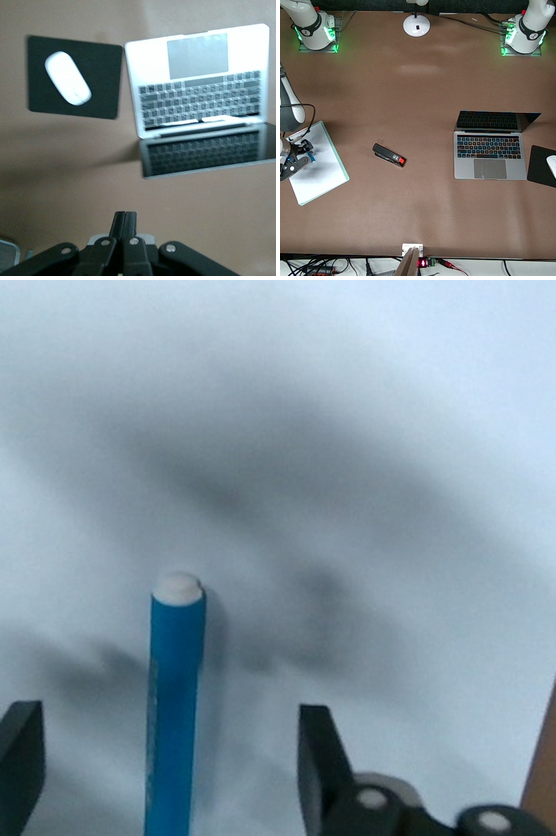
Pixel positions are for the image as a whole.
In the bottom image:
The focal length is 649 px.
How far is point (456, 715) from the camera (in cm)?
20.4
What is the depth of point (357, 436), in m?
0.189
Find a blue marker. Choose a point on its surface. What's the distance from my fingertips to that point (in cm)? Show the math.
Where the fingertips would meet: at (175, 736), depth ≈ 16.4 cm
Blue marker: at (172, 722), depth ≈ 20.1 cm
Ahead = object depth − fingertip depth = 20.1 − 16.4 = 3.7 cm
Right of the fingertips ≈ -0.3 cm
Down from the fingertips ≈ 0.9 cm
Straight-line distance = √(ahead² + right² + down²) = √(3.7² + (-0.3)² + 0.9²) = 3.8 cm
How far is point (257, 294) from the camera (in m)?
0.183
